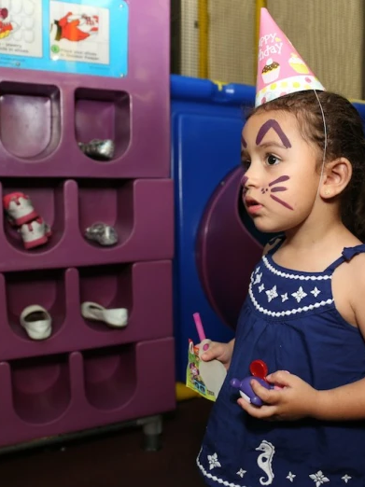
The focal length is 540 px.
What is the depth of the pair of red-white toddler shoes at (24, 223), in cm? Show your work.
Edges: (11, 192), (42, 245)
True size across the view: about 13.1 cm
Size in pixels = sqrt((42 - 11)^2 + (245 - 192)^2) = 61 px
Depth = focal length * true size / size in pixels = 540 * 13.1 / 61 = 116.0 cm
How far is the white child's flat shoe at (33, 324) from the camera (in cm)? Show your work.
Edges: (35, 304), (35, 340)
True size across the view: about 7.7 cm
Size in pixels = 340 - 304 = 36 px
Depth = focal length * true size / size in pixels = 540 * 7.7 / 36 = 115.5 cm
